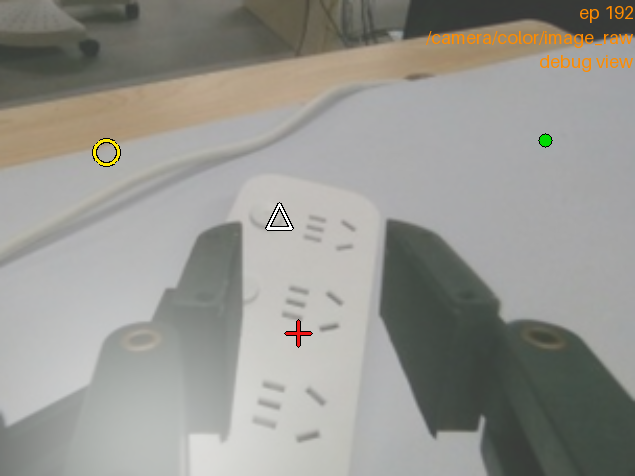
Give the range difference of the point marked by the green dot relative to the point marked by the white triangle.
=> 145 mm
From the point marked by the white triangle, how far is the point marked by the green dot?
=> 238 mm
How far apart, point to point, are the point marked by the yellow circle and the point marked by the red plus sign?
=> 174 mm
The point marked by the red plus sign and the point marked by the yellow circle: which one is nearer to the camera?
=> The point marked by the red plus sign
